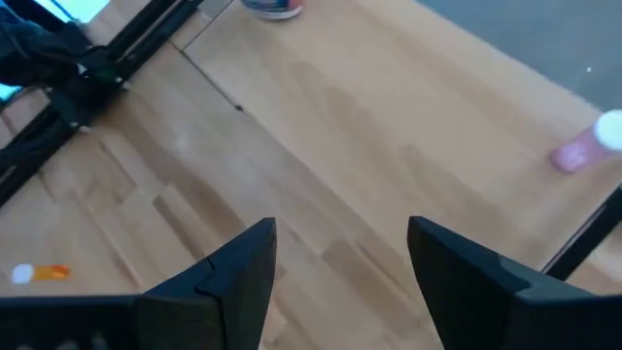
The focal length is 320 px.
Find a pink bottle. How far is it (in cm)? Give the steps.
Pixel: (595, 145)
Opposite edges: (583, 131), (603, 159)
Span in the image = sqrt((603 - 583)^2 + (159 - 131)^2) = 34 px
Physical span ≈ 2.2 cm
Depth = focal length * physical span / span in the image = 320 * 2.2 / 34 = 20.7 cm
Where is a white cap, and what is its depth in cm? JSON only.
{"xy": [24, 270], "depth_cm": 44.6}
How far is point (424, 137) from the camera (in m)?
0.278
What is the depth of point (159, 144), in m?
0.517
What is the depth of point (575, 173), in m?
0.245
